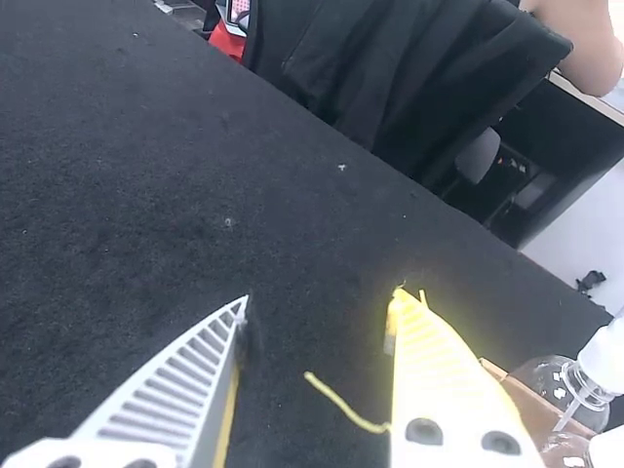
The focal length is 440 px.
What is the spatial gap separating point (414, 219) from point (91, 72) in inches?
12.42

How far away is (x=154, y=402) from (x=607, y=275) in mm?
1948

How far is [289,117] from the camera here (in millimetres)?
463

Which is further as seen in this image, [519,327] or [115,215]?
[519,327]

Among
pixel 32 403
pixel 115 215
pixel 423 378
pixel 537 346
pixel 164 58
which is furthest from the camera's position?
pixel 164 58

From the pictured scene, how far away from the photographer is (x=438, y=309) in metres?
0.35

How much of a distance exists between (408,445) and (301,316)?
21.5cm

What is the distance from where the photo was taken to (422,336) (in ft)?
0.35

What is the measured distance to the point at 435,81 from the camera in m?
0.53

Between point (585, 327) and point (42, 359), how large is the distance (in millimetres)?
437

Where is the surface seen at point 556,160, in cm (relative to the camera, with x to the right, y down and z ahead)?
(96.0, -25.6, 167.4)

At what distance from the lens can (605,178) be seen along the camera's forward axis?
1.60 m

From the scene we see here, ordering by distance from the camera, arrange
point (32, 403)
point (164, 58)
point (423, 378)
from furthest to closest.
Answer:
point (164, 58) → point (32, 403) → point (423, 378)

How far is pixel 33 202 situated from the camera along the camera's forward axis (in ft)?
0.88

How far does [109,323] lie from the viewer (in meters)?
0.23

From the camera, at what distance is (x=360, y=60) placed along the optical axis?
1.804 feet

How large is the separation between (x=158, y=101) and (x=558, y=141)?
5.458ft

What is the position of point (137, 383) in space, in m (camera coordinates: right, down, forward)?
(-0.033, 0.031, 0.089)

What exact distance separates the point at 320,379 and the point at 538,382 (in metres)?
0.11

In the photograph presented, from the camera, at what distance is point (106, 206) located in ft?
0.95

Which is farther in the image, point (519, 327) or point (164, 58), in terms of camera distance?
point (164, 58)

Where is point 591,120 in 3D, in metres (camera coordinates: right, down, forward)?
(1.025, -0.381, 1.567)

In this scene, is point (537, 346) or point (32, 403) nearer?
point (32, 403)
